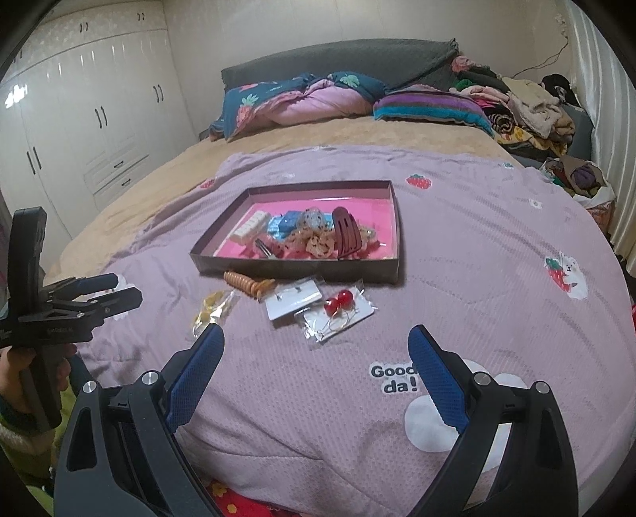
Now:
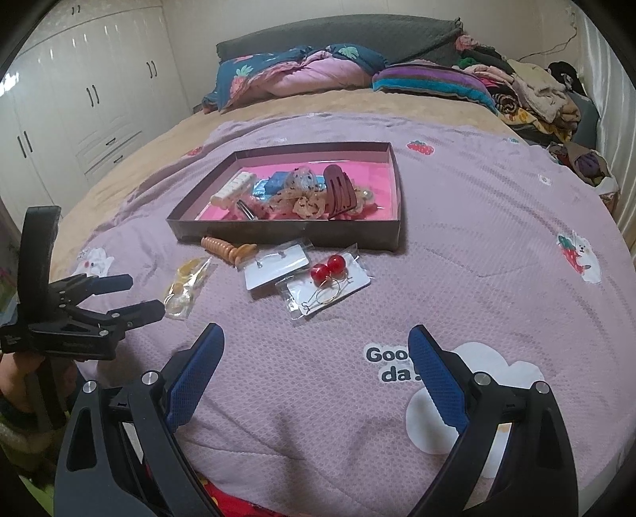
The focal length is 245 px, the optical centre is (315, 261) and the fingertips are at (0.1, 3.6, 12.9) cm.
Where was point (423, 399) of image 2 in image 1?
[420, 405]
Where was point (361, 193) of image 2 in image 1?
[365, 233]
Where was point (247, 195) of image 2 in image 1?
[264, 234]
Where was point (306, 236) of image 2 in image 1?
[318, 273]
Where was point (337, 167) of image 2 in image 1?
[343, 209]
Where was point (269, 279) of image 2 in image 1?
[288, 311]
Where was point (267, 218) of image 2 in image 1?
[283, 256]
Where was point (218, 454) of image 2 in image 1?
[244, 460]
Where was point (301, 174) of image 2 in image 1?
[311, 215]
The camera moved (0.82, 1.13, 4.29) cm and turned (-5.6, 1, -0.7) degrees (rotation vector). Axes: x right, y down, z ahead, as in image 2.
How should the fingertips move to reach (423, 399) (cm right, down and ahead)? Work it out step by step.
Same point in image 1: (420, 405)
Lens distortion: too large to triangulate
Depth ≈ 14.4 cm
Right of the camera ≈ 7.7 cm
Down from the camera ≈ 10.0 cm
From the fingertips = (right, down, depth) - fingertips = (7.7, 10.0, 14.4) - (0.1, 3.6, 12.9) = (7.6, 6.4, 1.5) cm
Between the fingers? no
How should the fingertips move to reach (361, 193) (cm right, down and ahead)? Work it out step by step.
Same point in image 1: (365, 233)
Lens distortion: too large to triangulate
Depth ≈ 28.7 cm
Right of the camera ≈ 5.6 cm
Down from the camera ≈ -8.2 cm
From the fingertips = (right, down, depth) - fingertips = (5.6, -8.2, 28.7) - (0.1, 3.6, 12.9) = (5.5, -11.8, 15.8) cm
Between the fingers? no
